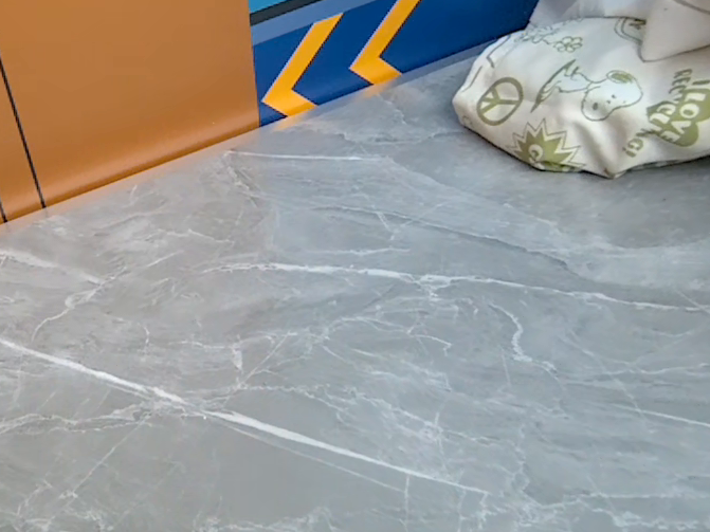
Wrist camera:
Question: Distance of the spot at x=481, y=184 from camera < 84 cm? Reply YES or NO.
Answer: YES.

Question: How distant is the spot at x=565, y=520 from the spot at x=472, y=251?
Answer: 17.2 cm.

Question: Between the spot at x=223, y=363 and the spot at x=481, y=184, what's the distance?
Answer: 21.9 cm.

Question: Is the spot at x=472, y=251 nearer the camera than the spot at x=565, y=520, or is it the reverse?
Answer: The spot at x=565, y=520.

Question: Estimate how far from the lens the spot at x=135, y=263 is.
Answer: 48.2 cm.

